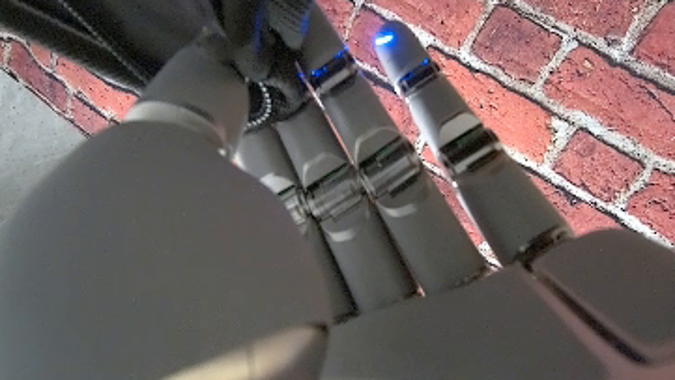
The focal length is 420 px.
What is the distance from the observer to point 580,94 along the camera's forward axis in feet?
1.516

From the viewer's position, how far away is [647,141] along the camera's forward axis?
1.487ft

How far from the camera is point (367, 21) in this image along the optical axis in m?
0.525

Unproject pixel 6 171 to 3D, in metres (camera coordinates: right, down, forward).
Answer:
(-0.909, -0.046, 1.150)

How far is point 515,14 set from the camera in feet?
1.502

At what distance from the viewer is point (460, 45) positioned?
1.609ft

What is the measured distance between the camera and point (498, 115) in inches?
19.77

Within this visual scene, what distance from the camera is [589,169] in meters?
0.485

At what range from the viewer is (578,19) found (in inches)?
17.24

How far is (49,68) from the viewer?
29.93 inches
